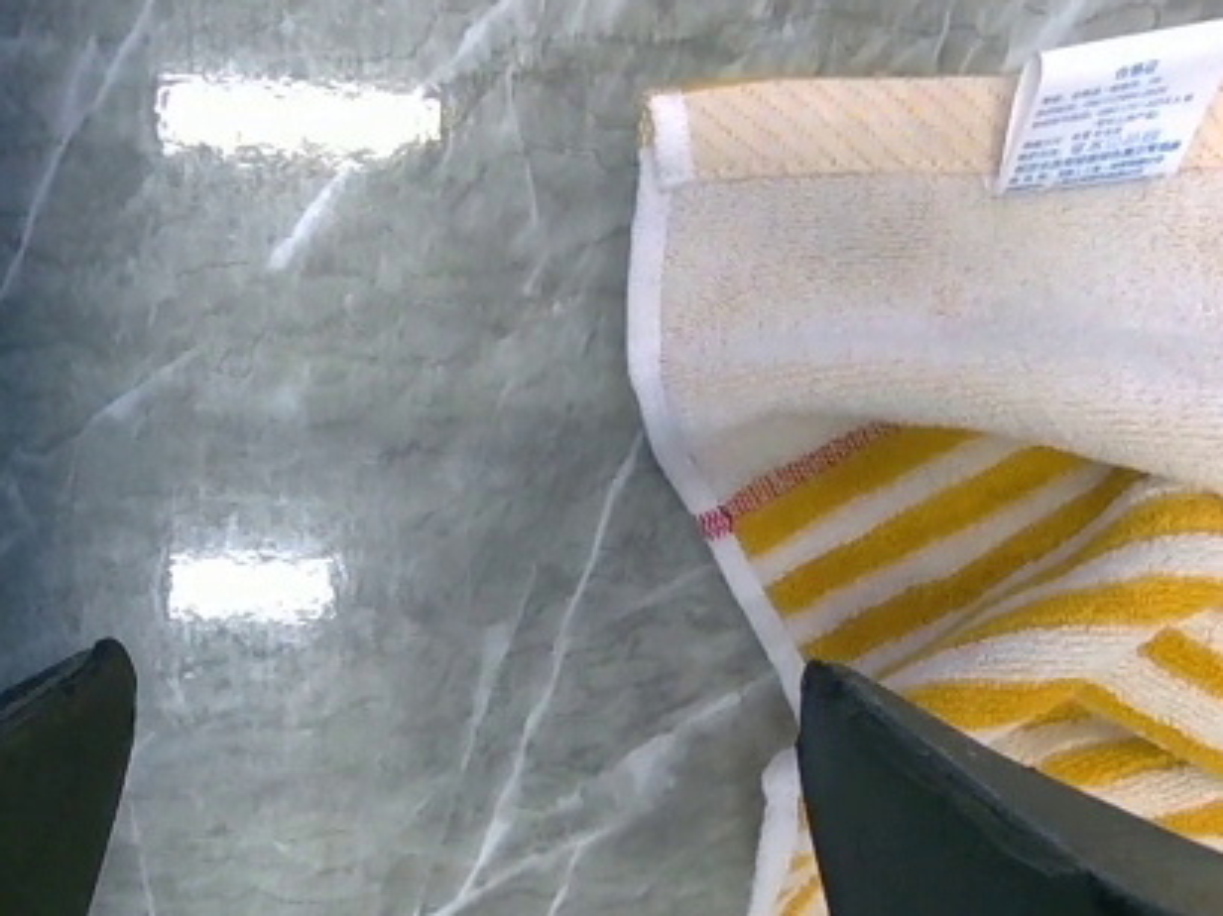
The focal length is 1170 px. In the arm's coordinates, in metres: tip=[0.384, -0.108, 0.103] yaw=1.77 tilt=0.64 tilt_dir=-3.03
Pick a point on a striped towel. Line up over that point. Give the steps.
Striped towel: at (1096, 462)
Going straight down, the gripper lands at: (453, 524)
Gap right in the picture ≈ 0.125 m
Gap up in the picture ≈ 0.016 m
Picture right, in the arm's axes = (cos(yaw), sin(yaw)) = (cos(1.77), sin(1.77)) = (-0.198, 0.980)
Picture up, in the arm's axes = (-sin(yaw), cos(yaw)) = (-0.980, -0.198)
Move = gap right * picture right + gap up * picture up = 0.125 * (-0.198, 0.980) + 0.016 * (-0.980, -0.198) = (-0.040, 0.119) m
New position = tip + move = (0.384, -0.108) + (-0.040, 0.119) = (0.344, 0.011) m
Distance to move = sqrt((-0.040)^2 + 0.119^2) = 0.126 m
Lined up before the move (within 0.02 m)? 0.126 >= 0.02, so no
